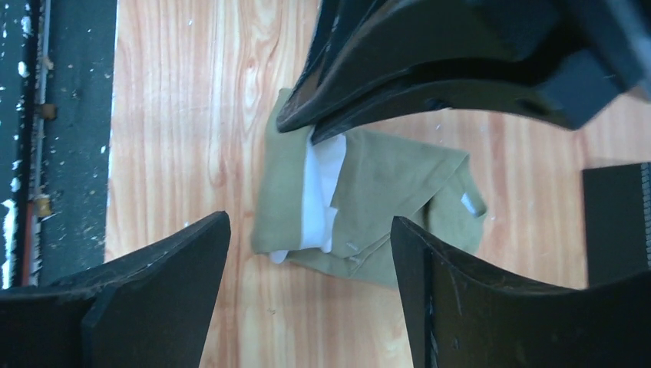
The distance from the gripper fingertips to the olive cloth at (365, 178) is what? Give it in mm. 79
